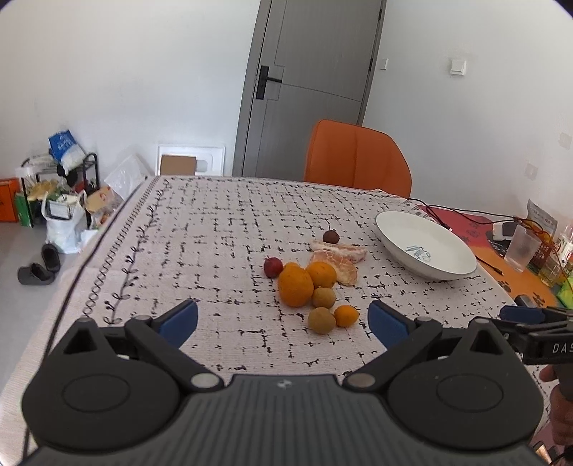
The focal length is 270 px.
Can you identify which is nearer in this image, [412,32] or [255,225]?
[255,225]

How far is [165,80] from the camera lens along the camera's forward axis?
1371 millimetres

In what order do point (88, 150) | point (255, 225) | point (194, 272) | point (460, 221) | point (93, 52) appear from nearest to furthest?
point (194, 272)
point (255, 225)
point (460, 221)
point (93, 52)
point (88, 150)

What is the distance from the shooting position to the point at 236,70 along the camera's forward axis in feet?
4.761

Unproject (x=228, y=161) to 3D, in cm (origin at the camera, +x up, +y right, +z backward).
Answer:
(53.8, -38.4, -176.9)

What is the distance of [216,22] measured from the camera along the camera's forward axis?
4.066 ft

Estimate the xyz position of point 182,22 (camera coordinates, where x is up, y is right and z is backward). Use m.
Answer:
(1.373, -0.648, -1.180)

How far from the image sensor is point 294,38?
139.9cm

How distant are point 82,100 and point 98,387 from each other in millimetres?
2045

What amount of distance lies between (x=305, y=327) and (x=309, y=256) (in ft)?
0.454

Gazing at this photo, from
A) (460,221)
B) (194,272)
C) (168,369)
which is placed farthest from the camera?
(460,221)

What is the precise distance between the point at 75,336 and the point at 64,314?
0.687ft

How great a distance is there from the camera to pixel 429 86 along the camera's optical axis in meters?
1.121

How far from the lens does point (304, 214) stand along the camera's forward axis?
0.494 metres

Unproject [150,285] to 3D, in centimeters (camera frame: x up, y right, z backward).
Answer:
(-5.3, -15.1, -27.2)

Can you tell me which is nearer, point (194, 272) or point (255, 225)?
point (194, 272)

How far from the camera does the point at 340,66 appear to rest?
1.564m

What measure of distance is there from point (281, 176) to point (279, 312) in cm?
171.0

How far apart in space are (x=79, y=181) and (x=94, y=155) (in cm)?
21.2

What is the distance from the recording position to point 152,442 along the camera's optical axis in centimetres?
3.6

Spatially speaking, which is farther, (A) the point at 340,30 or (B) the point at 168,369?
(A) the point at 340,30

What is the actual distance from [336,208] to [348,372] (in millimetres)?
381

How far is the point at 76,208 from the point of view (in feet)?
4.003
